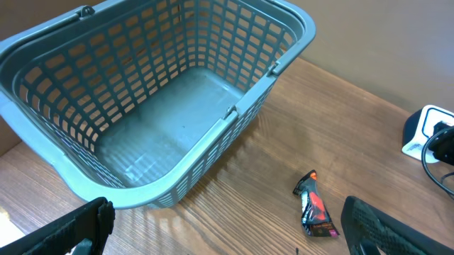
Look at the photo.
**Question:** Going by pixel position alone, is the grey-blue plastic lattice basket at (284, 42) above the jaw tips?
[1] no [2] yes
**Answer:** 2

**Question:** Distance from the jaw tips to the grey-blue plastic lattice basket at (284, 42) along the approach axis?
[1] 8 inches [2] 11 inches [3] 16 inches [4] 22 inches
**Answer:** 3

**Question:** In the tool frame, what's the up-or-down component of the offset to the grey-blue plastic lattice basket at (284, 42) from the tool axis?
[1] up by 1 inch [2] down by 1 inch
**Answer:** 1

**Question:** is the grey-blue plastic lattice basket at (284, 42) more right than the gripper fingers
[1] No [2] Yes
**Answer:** 2

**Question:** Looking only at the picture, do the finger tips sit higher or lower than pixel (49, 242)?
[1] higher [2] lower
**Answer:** 1

